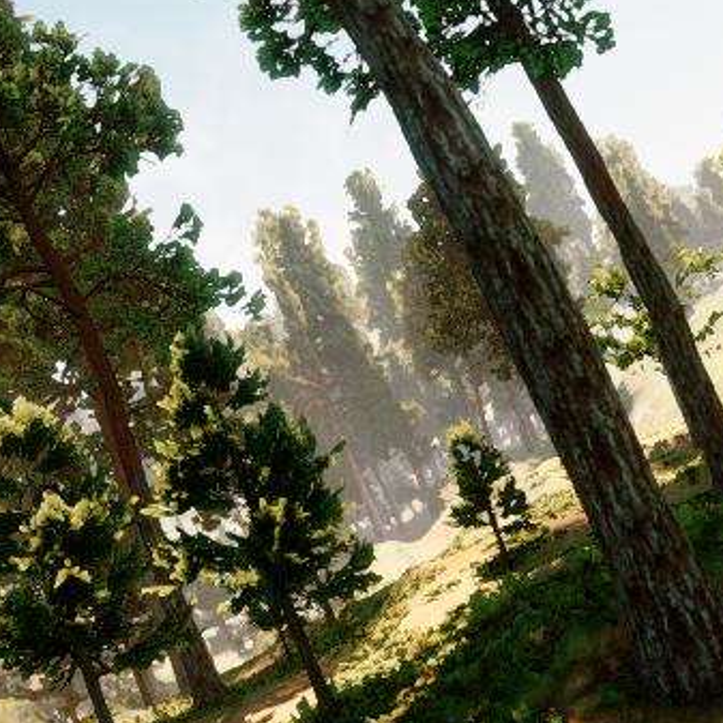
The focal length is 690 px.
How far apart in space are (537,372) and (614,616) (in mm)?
3555

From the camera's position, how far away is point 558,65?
472 inches

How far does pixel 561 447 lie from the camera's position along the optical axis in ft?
21.7

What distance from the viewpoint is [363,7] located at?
6.71 metres

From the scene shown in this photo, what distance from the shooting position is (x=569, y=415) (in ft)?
21.1

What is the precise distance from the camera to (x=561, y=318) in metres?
6.39

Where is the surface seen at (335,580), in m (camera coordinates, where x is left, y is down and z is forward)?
(0.42, 3.52, 10.77)

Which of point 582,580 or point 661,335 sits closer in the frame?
point 582,580

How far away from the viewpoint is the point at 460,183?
6455 mm

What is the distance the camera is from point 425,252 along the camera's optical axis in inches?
2024

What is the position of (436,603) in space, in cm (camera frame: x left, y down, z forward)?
(-166, 542, 1502)

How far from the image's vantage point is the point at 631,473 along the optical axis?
633 cm

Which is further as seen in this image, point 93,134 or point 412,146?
point 93,134

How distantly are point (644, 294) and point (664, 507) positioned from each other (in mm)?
7907

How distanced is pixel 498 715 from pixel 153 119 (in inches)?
751

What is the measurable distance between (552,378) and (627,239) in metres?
8.06

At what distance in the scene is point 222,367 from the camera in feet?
34.6

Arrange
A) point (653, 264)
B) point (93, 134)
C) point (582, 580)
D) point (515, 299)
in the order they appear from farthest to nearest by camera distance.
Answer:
point (93, 134) → point (653, 264) → point (582, 580) → point (515, 299)

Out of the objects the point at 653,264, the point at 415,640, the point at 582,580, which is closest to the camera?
the point at 582,580

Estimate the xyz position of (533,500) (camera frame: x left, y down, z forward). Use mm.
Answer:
(-8217, 6788, 32904)

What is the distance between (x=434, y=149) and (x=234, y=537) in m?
5.77

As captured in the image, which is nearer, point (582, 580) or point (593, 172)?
point (582, 580)

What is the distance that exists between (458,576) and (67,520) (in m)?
9.39
